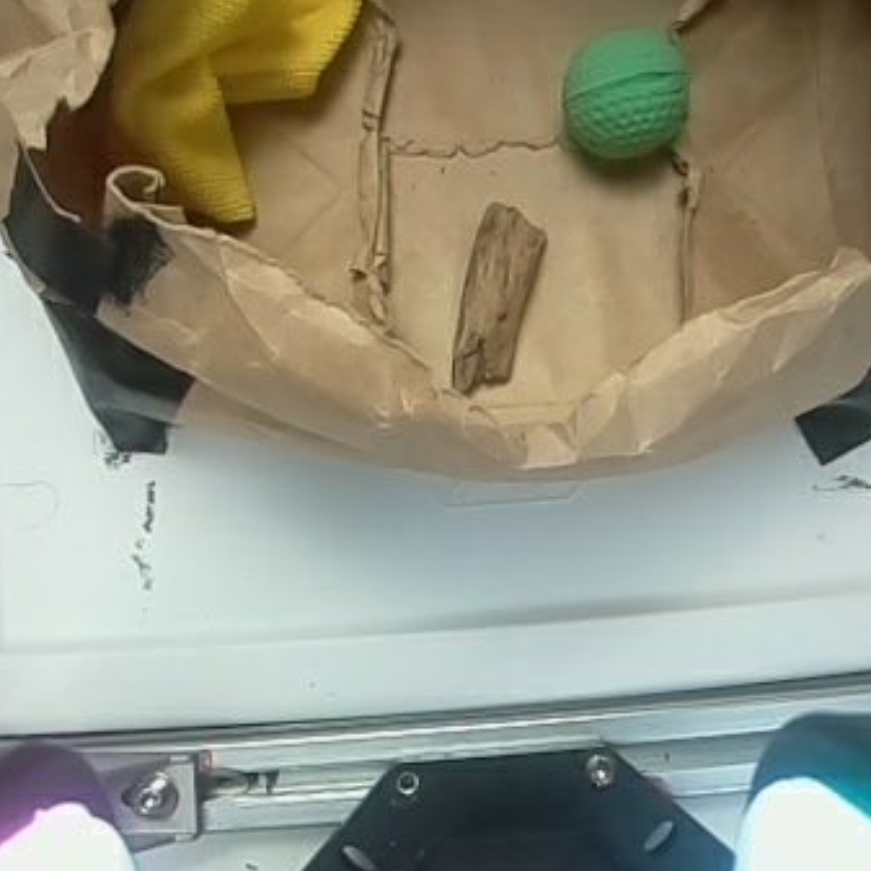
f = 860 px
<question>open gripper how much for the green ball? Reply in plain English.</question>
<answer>Just about 3.8 cm.</answer>
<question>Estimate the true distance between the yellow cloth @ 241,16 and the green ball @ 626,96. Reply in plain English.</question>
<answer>Estimated: 11.6 cm.</answer>
